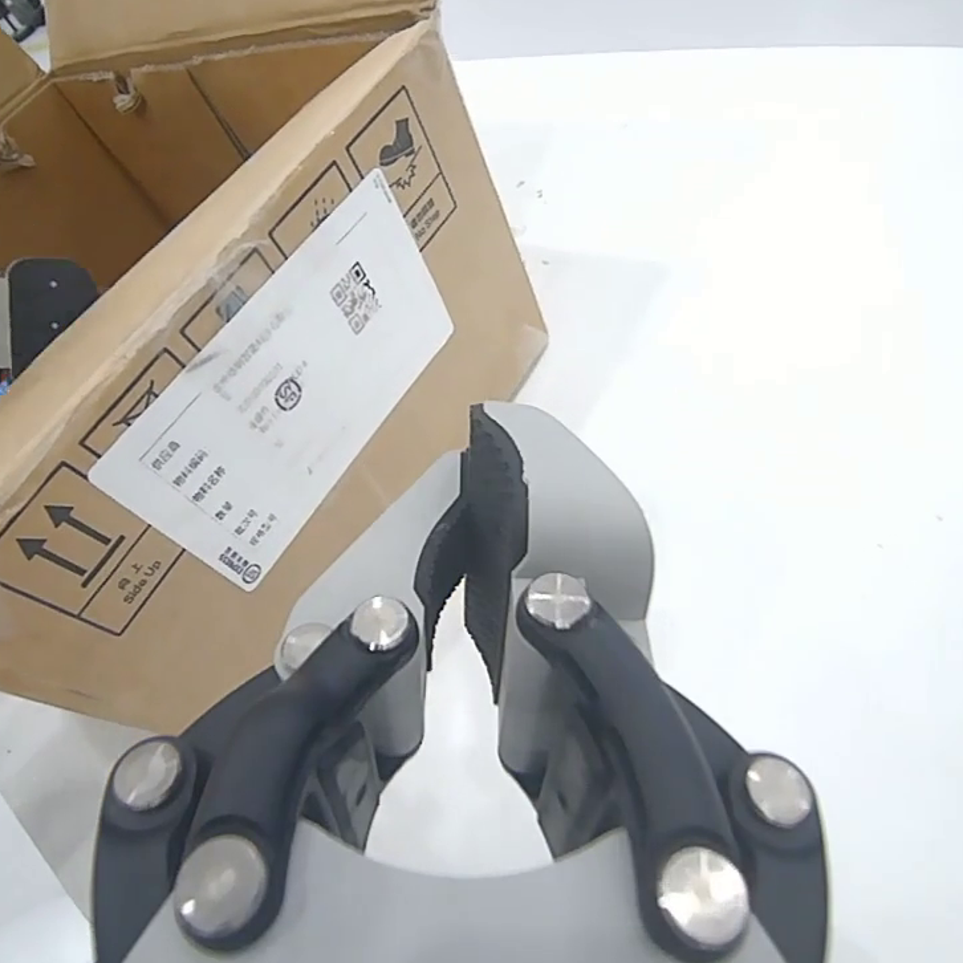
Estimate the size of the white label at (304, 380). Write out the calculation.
Physical size ≈ 12.6 cm
Edges: (166, 536), (419, 252)
Apparent size = √((419 − 166)² + (536 − 252)²) = 380 px
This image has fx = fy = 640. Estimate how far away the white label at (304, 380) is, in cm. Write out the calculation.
Depth = focal length × physical size ÷ apparent size = 640 × 12.6 ÷ 380 = 21.2 cm
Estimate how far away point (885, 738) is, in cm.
19.3
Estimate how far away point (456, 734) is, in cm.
24.2
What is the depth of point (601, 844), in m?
0.06
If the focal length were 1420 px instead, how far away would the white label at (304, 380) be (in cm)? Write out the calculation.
Depth = focal length × physical size ÷ apparent size = 1420 × 12.6 ÷ 380 = 47.1 cm
